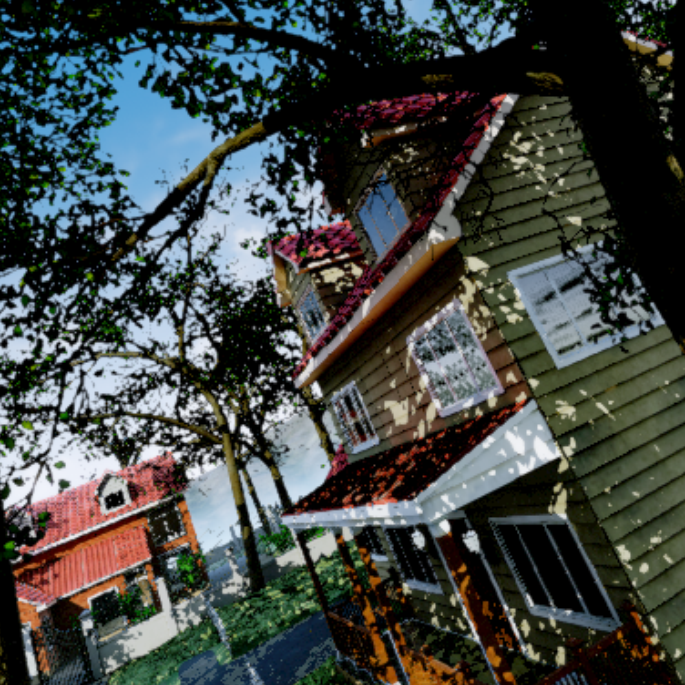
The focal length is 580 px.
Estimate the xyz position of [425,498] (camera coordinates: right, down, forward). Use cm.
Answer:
(90, 165, 678)

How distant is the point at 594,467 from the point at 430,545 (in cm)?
507

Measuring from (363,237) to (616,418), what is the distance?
15.9 feet

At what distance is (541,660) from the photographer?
955cm

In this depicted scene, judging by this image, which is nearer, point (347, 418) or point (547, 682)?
point (547, 682)

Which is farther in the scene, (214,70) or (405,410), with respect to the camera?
(405,410)

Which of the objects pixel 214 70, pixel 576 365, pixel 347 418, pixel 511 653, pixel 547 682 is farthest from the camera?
pixel 347 418

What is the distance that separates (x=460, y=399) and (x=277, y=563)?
23201 mm

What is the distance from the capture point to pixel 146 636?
2746cm

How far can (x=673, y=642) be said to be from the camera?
7.11 m

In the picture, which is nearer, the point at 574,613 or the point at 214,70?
the point at 574,613

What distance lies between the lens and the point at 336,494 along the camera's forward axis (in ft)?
36.2

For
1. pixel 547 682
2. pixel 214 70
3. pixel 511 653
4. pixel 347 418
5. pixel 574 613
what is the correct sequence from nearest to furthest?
pixel 547 682 → pixel 574 613 → pixel 214 70 → pixel 511 653 → pixel 347 418

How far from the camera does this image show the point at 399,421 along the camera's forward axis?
37.4 feet

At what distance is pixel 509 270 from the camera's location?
26.2 feet

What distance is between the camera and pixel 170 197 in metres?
6.46

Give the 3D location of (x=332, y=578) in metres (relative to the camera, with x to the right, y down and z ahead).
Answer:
(-0.44, 8.74, 23.77)

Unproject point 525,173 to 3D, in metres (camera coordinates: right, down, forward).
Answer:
(2.74, -2.56, 8.58)

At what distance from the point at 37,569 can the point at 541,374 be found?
40189mm

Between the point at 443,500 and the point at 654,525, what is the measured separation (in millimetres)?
2668

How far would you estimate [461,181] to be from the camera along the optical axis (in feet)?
25.8

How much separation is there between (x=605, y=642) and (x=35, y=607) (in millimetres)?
34010

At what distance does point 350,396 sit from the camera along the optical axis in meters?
13.5
